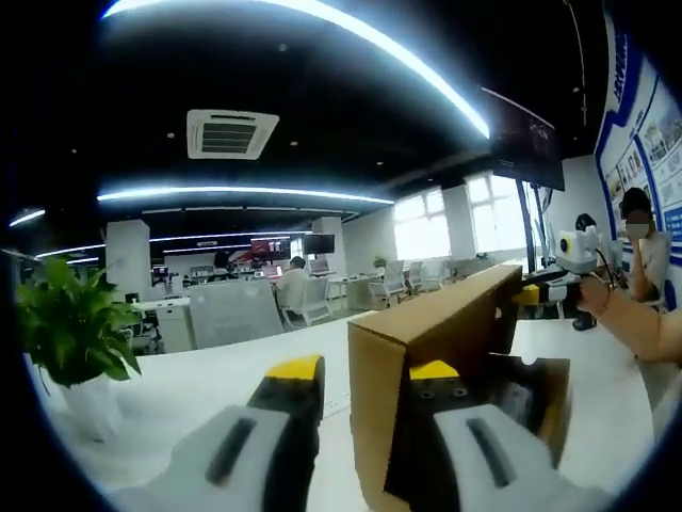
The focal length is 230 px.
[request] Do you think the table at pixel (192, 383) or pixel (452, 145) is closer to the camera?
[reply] the table at pixel (192, 383)
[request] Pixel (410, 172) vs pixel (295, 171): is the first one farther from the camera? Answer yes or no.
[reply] yes
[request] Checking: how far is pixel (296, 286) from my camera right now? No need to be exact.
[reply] roughly 2.6 m
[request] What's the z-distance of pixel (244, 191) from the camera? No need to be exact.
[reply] roughly 3.7 m
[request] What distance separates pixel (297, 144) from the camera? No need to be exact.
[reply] roughly 2.6 m
